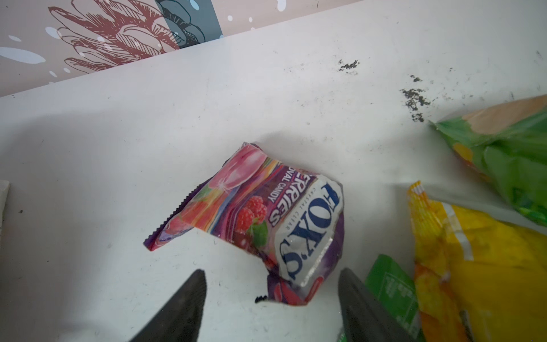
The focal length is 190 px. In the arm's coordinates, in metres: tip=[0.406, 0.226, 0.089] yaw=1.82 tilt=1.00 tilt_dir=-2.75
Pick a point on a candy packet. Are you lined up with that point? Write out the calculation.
Candy packet: at (270, 207)
Where the gripper would land if it went straight down: (276, 279)
Offset right in the picture ≈ -0.002 m
Offset up in the picture ≈ 0.034 m
Picture right, in the arm's axes = (cos(yaw), sin(yaw)) = (cos(1.82), sin(1.82)) = (-0.247, 0.969)
Picture up, in the arm's axes = (-sin(yaw), cos(yaw)) = (-0.969, -0.247)
Move = offset right × picture right + offset up × picture up = -0.002 × (-0.247, 0.969) + 0.034 × (-0.969, -0.247) = (-0.032, -0.010) m
Goal = tip + move = (0.406, 0.226) + (-0.032, -0.010) = (0.374, 0.216) m
Length of the move = √((-0.032)² + (-0.010)²) = 0.034 m
Lined up (within 0.02 m)? 0.034 ≥ 0.02, so no
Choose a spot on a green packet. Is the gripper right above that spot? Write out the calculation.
Green packet: at (390, 284)
Where the gripper would land if it went straight down: (276, 279)
Offset right in the picture ≈ 0.070 m
Offset up in the picture ≈ -0.001 m
Picture right, in the arm's axes = (cos(yaw), sin(yaw)) = (cos(1.82), sin(1.82)) = (-0.247, 0.969)
Picture up, in the arm's axes = (-sin(yaw), cos(yaw)) = (-0.969, -0.247)
Move = offset right × picture right + offset up × picture up = 0.070 × (-0.247, 0.969) + (-0.001) × (-0.969, -0.247) = (-0.016, 0.068) m
Goal = tip + move = (0.406, 0.226) + (-0.016, 0.068) = (0.390, 0.294) m
Length of the move = √((-0.016)² + 0.068²) = 0.070 m
Lined up (within 0.02 m)? 0.070 ≥ 0.02, so no
